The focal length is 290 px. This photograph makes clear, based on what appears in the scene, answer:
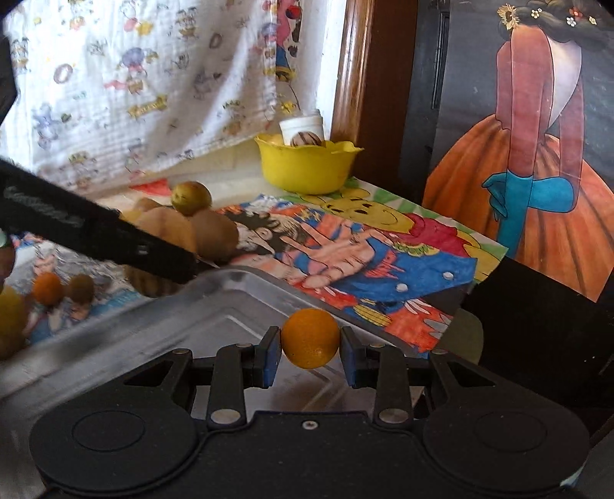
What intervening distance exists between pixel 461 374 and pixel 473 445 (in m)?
0.034

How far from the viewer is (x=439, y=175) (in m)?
0.694

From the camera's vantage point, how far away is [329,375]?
0.174 metres

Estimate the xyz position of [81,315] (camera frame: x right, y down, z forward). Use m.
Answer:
(-0.198, 0.044, 0.187)

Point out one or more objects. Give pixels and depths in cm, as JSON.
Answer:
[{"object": "dull brushed-metal tray", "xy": [161, 326], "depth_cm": 19.7}]

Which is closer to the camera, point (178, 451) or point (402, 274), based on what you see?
point (178, 451)

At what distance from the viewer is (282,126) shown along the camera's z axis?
48.7 centimetres

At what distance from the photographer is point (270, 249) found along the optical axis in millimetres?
332

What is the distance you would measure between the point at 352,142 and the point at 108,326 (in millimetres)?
597

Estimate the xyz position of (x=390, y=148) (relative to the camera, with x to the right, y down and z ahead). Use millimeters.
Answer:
(218, -316, 715)

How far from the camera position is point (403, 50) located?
57.3 centimetres

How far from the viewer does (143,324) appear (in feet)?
0.631

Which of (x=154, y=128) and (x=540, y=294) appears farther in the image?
(x=540, y=294)

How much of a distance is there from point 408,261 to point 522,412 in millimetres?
252

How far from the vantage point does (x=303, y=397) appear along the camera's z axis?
0.158 m

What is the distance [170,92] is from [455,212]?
2.347ft

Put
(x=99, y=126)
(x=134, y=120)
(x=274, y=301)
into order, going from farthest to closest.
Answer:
(x=134, y=120)
(x=99, y=126)
(x=274, y=301)

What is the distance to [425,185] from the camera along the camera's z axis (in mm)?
732
